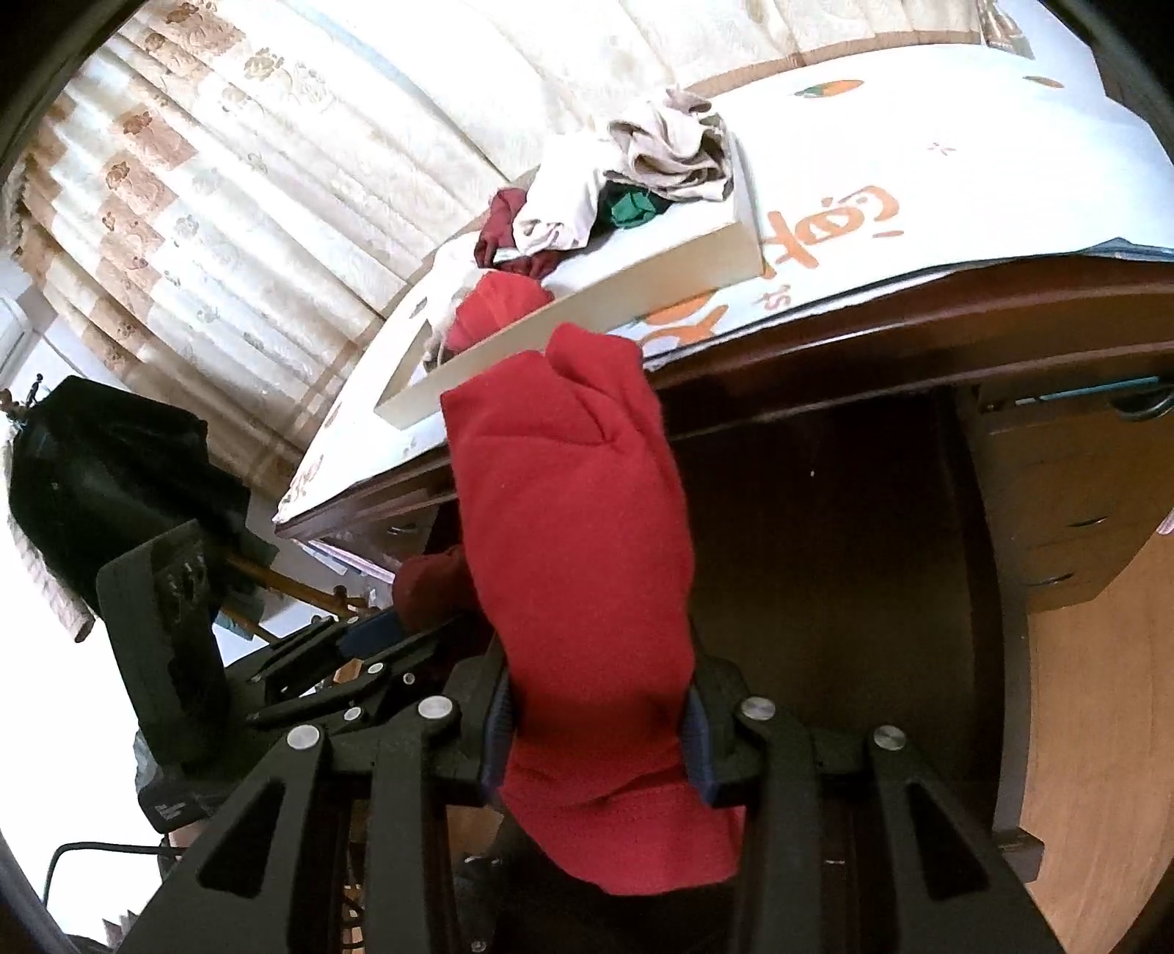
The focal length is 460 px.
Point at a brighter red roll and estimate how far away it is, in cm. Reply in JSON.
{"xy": [580, 529], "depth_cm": 8.9}
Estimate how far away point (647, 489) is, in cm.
9.2
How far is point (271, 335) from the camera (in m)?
0.892
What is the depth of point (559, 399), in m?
0.098
